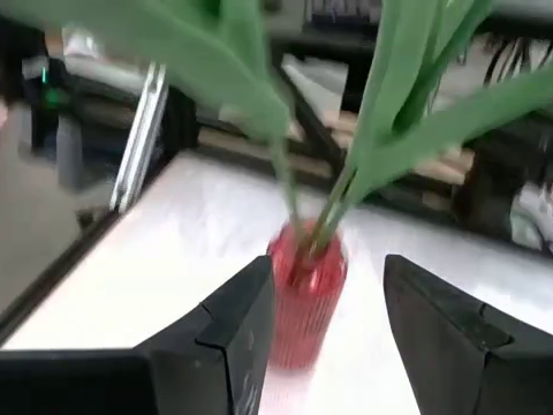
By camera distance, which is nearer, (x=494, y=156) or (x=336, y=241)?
(x=336, y=241)

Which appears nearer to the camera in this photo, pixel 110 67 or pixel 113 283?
pixel 113 283

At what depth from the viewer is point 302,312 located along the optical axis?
0.763 ft

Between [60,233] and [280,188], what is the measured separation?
4.137 ft

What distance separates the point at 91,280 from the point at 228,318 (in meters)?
0.312

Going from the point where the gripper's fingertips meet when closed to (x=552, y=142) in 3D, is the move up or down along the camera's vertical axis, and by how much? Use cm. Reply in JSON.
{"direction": "up", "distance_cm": 7.7}

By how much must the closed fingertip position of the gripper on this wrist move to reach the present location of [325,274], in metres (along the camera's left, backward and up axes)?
(-0.013, -0.110, -0.021)

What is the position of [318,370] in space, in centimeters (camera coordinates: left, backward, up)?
(-3.3, -29.1, -12.9)

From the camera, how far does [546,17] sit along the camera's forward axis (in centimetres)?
55.1

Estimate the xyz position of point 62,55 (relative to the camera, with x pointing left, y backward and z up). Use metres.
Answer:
(0.304, -0.541, 0.216)

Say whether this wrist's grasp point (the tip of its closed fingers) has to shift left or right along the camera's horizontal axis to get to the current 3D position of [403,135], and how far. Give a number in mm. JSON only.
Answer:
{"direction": "right", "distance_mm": 34}

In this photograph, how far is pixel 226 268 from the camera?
0.354 metres

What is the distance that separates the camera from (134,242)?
0.368 meters

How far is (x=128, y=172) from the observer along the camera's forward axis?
1.321 feet

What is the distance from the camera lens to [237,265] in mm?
357

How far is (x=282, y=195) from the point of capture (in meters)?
0.429

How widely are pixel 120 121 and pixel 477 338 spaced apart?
50.0 cm

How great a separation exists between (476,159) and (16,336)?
44.7 cm

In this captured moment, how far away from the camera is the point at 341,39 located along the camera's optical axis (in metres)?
0.594

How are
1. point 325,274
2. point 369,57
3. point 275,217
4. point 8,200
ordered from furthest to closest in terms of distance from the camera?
1. point 8,200
2. point 369,57
3. point 275,217
4. point 325,274

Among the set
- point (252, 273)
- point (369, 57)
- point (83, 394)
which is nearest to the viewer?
point (83, 394)

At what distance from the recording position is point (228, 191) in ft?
1.405

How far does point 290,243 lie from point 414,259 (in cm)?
20.6

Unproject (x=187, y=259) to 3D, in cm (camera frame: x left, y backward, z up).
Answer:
(8.4, -35.7, -5.0)

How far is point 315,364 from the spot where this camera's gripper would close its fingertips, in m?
0.215

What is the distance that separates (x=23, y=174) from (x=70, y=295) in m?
1.583
